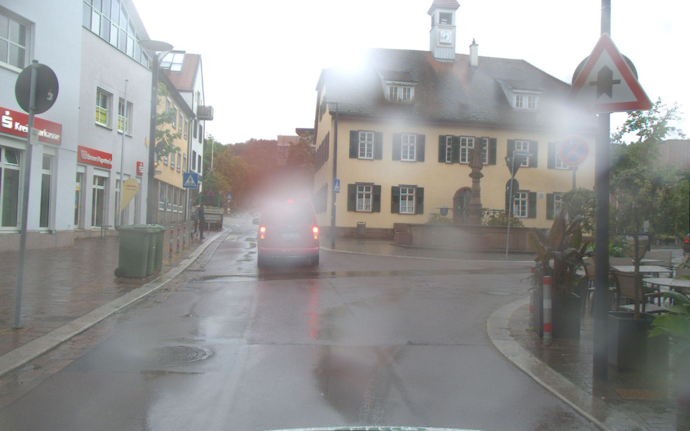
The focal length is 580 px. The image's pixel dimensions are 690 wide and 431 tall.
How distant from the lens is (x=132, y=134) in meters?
29.6

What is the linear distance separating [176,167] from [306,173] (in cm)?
1130

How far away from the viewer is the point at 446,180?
35.7 meters

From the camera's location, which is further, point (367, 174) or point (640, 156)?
point (640, 156)

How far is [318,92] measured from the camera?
43177mm

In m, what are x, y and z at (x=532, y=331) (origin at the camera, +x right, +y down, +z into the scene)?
(2.24, 1.41, 7.15)

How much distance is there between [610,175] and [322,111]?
22239mm

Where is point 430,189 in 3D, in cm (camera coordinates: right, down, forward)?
(488, -130, 3554)

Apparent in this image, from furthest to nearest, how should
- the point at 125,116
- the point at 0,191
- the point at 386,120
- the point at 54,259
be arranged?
1. the point at 386,120
2. the point at 125,116
3. the point at 54,259
4. the point at 0,191

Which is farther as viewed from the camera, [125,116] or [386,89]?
[386,89]

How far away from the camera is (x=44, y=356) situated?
6.08m

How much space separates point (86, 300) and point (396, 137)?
27480mm

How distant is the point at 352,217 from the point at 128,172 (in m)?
12.7

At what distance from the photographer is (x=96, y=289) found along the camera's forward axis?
34.0 ft

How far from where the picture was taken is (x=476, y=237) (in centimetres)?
2343

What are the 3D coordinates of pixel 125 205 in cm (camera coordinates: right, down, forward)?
(-1070, -27, 2758)

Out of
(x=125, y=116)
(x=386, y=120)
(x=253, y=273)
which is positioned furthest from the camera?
(x=386, y=120)

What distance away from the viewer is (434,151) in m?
35.6

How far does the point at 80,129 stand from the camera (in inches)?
967

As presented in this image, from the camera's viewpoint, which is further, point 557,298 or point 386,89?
point 386,89

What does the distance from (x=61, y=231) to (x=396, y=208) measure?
20082 millimetres

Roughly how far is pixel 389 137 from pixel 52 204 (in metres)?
20.6

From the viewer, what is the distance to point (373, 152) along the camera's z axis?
3515 cm
